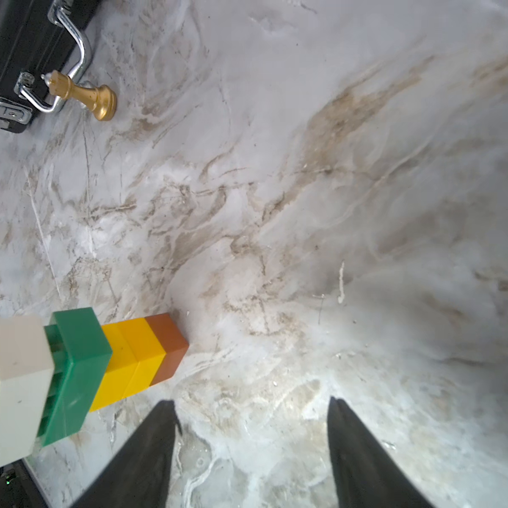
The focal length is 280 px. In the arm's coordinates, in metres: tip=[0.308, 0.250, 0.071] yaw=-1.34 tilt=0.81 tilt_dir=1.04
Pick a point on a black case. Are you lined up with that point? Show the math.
Black case: at (9, 39)
Spot straight below the gripper: (323, 368)
Error right in the picture ≈ -0.293 m
Error up in the picture ≈ 0.253 m
Picture right, in the arm's axes = (cos(yaw), sin(yaw)) = (cos(-1.34), sin(-1.34)) = (0.229, -0.973)
Picture up, in the arm's axes = (-sin(yaw), cos(yaw)) = (0.973, 0.229)
Move = error right · picture right + error up · picture up = -0.293 · (0.229, -0.973) + 0.253 · (0.973, 0.229) = (0.179, 0.343) m
New position = tip + move = (0.308, 0.250) + (0.179, 0.343) = (0.487, 0.593) m
Distance to move = √(0.179² + 0.343²) = 0.387 m
Lined up (within 0.02 m)? 0.387 ≥ 0.02, so no
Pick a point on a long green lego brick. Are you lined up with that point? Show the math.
Long green lego brick: at (79, 344)
Spot straight below the gripper: (323, 368)
Error right in the picture ≈ -0.093 m
Error up in the picture ≈ 0.010 m
Picture right, in the arm's axes = (cos(yaw), sin(yaw)) = (cos(-1.34), sin(-1.34)) = (0.229, -0.973)
Picture up, in the arm's axes = (-sin(yaw), cos(yaw)) = (0.973, 0.229)
Move = error right · picture right + error up · picture up = -0.093 · (0.229, -0.973) + 0.010 · (0.973, 0.229) = (-0.012, 0.093) m
New position = tip + move = (0.308, 0.250) + (-0.012, 0.093) = (0.296, 0.343) m
Distance to move = √((-0.012)² + 0.093²) = 0.094 m
Lined up (within 0.02 m)? 0.094 ≥ 0.02, so no
